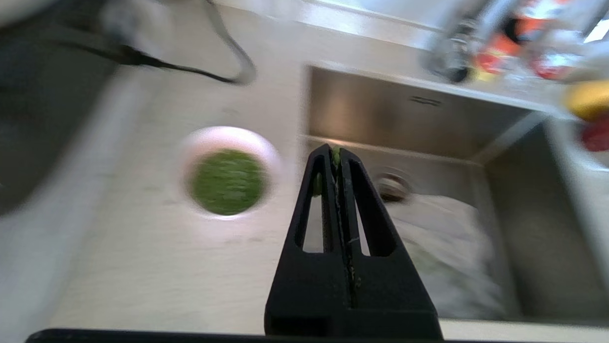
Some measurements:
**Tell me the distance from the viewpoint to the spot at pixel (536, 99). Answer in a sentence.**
It's about 63.4 cm away.

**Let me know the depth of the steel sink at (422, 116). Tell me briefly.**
About 67.8 cm from the camera.

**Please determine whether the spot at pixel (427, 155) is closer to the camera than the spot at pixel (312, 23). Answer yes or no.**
no

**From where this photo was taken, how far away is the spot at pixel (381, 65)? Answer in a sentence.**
It's 60.9 cm away.

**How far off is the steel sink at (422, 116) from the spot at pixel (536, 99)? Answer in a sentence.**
I'd say 22.1 cm.

